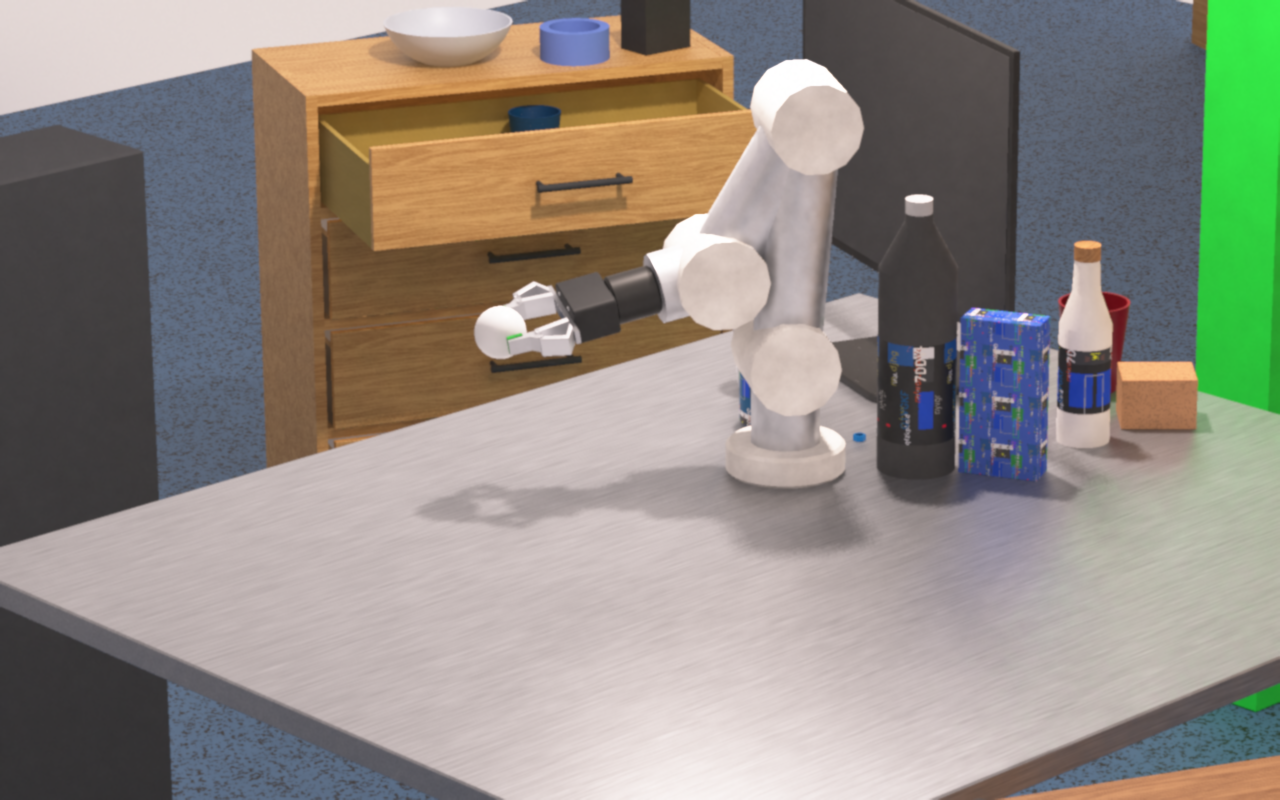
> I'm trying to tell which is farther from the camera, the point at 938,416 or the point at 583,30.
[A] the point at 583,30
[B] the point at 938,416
A
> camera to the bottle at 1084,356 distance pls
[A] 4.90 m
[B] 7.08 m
A
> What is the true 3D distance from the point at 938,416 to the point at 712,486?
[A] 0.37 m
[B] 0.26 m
B
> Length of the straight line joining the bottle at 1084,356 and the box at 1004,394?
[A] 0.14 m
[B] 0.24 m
A
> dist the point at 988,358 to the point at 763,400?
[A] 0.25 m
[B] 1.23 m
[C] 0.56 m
A
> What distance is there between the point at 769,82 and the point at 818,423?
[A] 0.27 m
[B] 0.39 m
B
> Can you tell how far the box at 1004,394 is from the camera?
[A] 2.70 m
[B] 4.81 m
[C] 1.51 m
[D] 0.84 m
B
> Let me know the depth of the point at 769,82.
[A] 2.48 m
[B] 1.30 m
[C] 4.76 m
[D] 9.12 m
C
